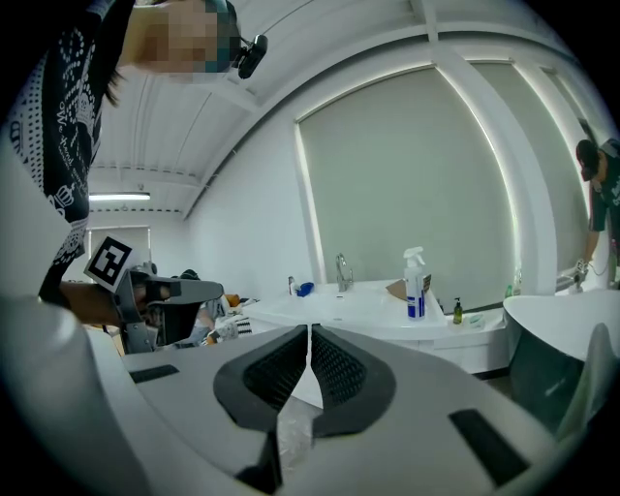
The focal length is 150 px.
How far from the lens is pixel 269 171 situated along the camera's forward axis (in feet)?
4.452

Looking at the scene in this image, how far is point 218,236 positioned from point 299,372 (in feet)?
8.298

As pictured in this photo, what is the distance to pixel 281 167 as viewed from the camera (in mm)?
1265

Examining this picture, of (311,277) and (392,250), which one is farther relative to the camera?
(311,277)

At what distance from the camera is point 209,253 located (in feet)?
7.827

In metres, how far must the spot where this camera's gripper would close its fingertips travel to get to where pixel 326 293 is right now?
0.934

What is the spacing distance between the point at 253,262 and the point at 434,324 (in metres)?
1.623

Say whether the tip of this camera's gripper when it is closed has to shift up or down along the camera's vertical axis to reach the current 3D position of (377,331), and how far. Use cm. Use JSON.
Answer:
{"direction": "down", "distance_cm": 20.4}

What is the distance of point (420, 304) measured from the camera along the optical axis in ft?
1.315

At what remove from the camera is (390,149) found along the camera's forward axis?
889mm

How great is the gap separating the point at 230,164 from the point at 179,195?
1.989 m

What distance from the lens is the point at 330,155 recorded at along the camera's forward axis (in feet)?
3.820

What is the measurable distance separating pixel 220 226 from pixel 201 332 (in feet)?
5.029

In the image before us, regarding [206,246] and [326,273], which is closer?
[326,273]

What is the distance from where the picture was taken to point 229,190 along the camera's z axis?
73.17 inches

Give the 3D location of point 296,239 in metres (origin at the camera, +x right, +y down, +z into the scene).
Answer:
(-0.115, -0.105, 1.217)

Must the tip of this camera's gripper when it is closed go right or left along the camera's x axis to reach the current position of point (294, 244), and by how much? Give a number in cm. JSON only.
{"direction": "left", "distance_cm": 13.5}

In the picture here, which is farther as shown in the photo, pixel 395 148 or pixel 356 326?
pixel 395 148

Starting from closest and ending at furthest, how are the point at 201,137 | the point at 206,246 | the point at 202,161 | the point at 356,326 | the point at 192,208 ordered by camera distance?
1. the point at 356,326
2. the point at 201,137
3. the point at 202,161
4. the point at 206,246
5. the point at 192,208

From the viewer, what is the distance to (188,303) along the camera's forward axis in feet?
0.535

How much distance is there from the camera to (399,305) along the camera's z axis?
0.571 metres

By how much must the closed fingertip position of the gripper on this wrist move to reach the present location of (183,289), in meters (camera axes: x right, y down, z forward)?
(-0.158, -0.005, 0.044)

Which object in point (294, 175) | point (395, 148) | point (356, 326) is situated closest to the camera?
point (356, 326)

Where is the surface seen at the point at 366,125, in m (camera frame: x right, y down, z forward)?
(0.473, -1.071, 0.953)

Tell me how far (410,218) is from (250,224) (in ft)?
5.075

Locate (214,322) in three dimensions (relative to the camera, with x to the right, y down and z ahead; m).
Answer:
(-1.026, 0.747, 1.305)

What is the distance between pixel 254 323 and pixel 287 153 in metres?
1.447
